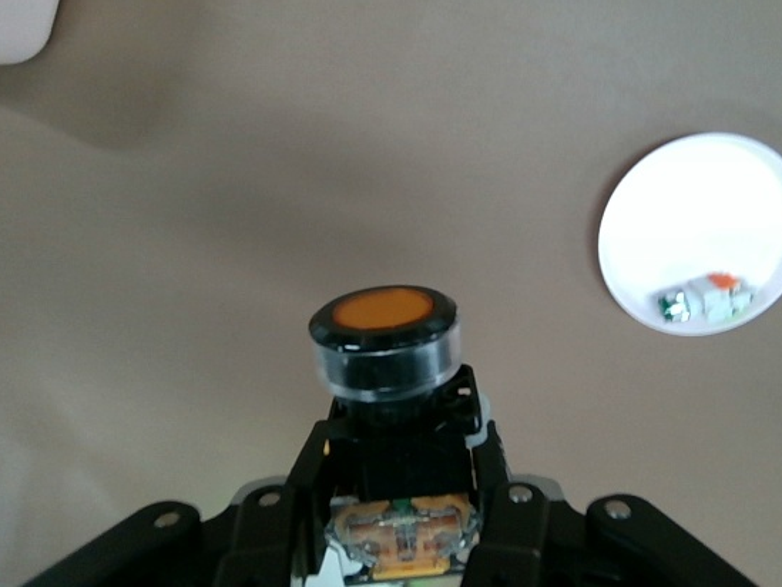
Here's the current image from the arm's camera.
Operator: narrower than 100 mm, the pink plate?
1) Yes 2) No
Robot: 2
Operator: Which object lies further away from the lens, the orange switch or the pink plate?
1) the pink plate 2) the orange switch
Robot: 1
